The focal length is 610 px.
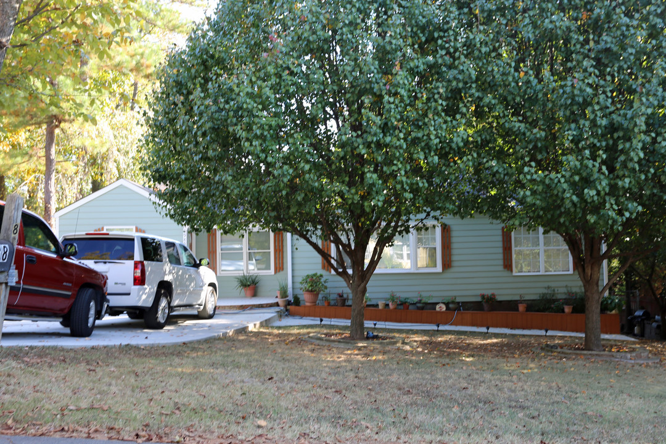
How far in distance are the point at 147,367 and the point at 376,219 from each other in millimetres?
5056

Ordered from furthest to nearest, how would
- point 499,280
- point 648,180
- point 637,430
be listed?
1. point 499,280
2. point 648,180
3. point 637,430

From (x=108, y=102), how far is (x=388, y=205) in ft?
53.4

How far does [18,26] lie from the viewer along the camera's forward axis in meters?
9.46

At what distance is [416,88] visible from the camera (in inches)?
372

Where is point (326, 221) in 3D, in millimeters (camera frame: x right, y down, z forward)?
(-121, -6, 11336)

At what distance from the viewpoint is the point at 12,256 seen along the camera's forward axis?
448 cm

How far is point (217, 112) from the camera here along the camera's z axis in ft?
30.9

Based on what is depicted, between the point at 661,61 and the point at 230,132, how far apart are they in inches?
251

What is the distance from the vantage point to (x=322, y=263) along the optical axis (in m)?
17.8

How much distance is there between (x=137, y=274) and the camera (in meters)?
10.6

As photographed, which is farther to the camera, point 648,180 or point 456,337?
point 456,337

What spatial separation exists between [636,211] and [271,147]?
18.0 feet

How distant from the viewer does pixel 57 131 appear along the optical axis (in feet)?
75.2

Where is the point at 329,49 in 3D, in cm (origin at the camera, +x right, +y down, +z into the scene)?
(-5, -279, 983)

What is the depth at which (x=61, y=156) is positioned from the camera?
25078 millimetres

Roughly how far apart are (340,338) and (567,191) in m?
5.31

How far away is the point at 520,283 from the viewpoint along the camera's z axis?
17.5 m

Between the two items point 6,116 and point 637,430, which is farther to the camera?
point 6,116

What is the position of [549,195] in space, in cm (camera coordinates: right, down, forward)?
(324, -39, 911)

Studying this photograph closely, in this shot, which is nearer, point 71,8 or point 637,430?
point 637,430

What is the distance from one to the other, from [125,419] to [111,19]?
6685mm

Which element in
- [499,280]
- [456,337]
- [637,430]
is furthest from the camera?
[499,280]
